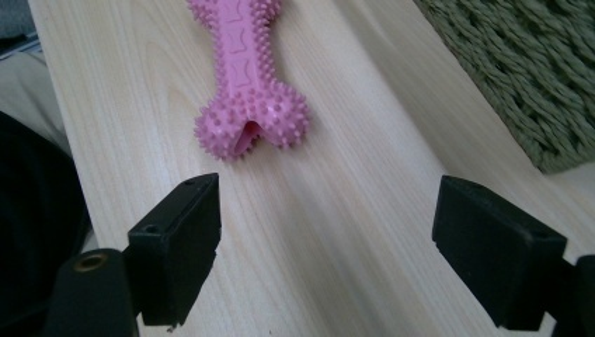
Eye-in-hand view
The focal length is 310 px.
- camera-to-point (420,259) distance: 147 millimeters
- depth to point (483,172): 156 millimeters
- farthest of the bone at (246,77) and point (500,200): the bone at (246,77)
